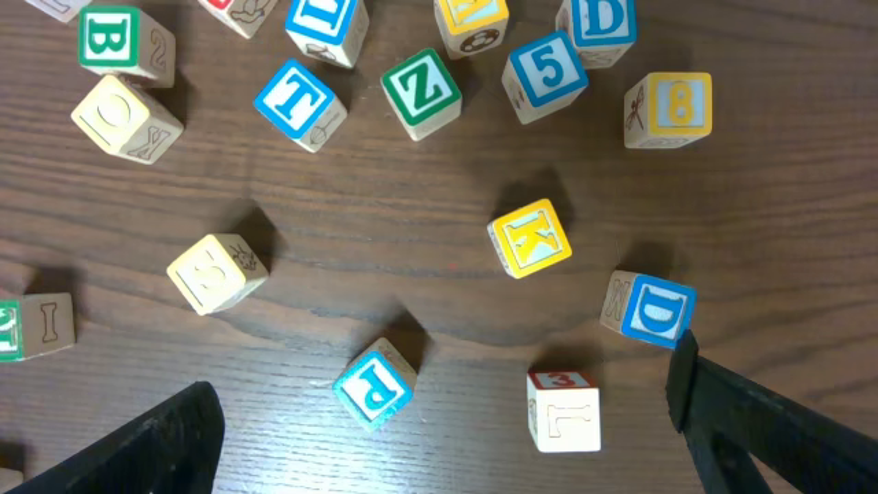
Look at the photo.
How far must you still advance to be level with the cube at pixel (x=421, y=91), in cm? around 15.3 cm
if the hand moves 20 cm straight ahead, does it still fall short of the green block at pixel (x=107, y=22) no
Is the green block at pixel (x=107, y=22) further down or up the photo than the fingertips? up
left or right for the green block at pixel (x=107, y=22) left
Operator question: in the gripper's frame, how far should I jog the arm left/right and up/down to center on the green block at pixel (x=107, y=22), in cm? left 16.2 cm, then up 8.1 cm
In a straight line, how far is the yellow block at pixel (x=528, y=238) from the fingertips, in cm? around 13.1 cm
